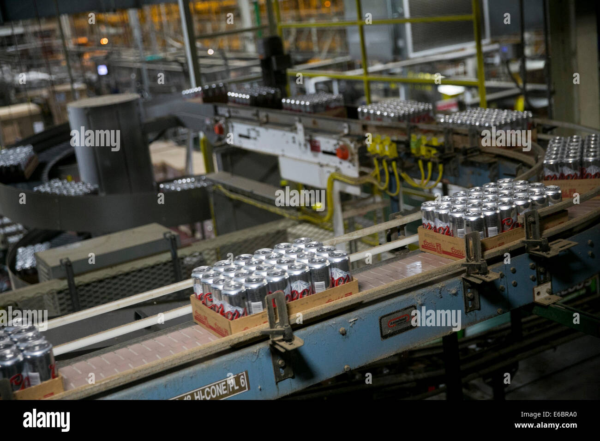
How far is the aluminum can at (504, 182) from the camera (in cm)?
387.1
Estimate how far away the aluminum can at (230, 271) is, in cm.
295.3
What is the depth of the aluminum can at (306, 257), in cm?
301.8
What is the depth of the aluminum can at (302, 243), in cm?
329.7
